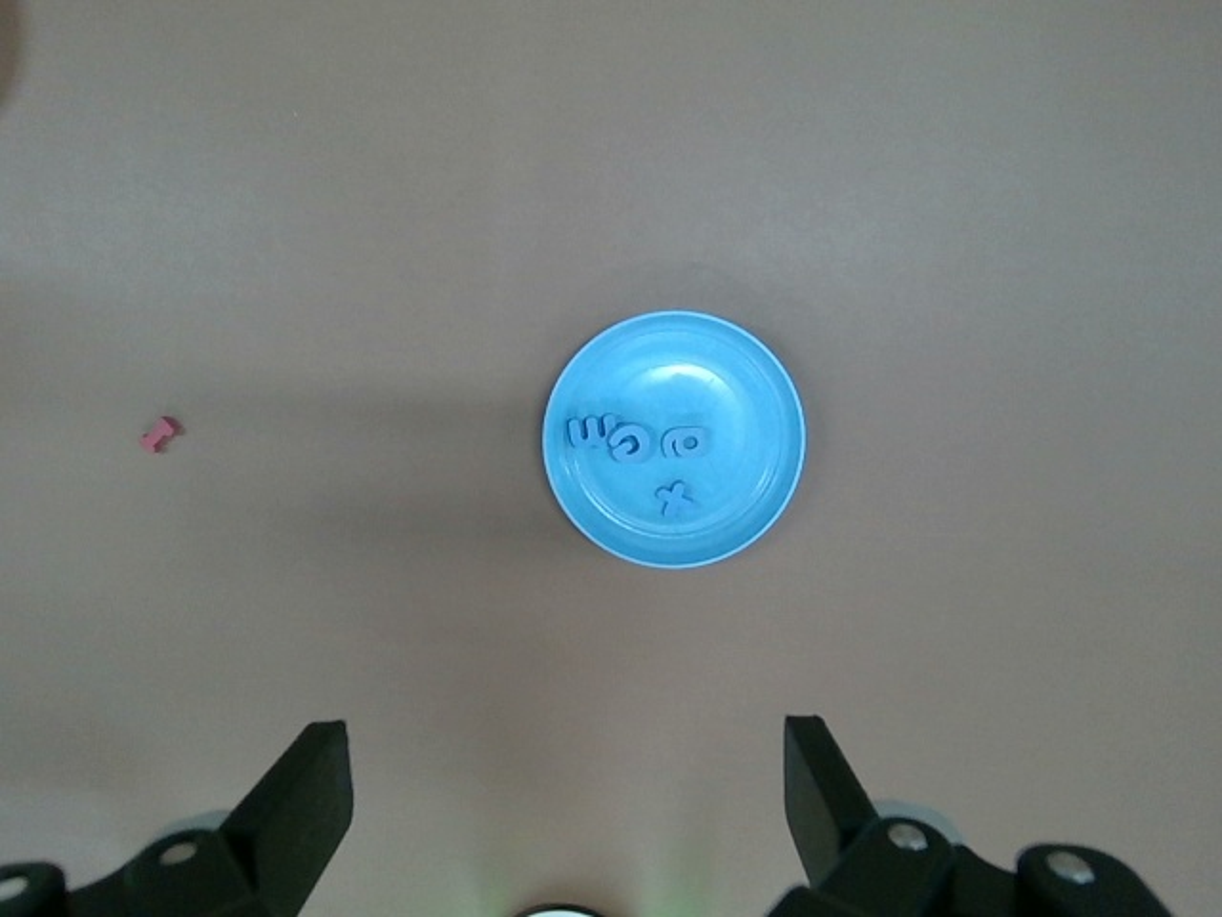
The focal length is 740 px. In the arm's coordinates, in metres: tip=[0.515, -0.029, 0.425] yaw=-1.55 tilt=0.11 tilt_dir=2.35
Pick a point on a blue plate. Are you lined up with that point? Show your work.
Blue plate: pixel (673, 421)
Spot straight below the gripper: (640, 433)
Gap right in the picture ~ 0.025 m
Gap up in the picture ~ 0.009 m
Picture right, in the arm's axes = (cos(yaw), sin(yaw)) = (cos(-1.55), sin(-1.55)) = (0.021, -1.000)
Picture up, in the arm's axes = (-sin(yaw), cos(yaw)) = (1.000, 0.021)
Move = gap right * picture right + gap up * picture up = 0.025 * (0.021, -1.000) + 0.009 * (1.000, 0.021) = (0.010, -0.025) m
Goal = tip + move = (0.515, -0.029) + (0.010, -0.025) = (0.525, -0.054) m
Length of the move = sqrt(0.010**2 + (-0.025)**2) = 0.027 m
Lined up (within 0.02 m)? 0.027 >= 0.02, so no
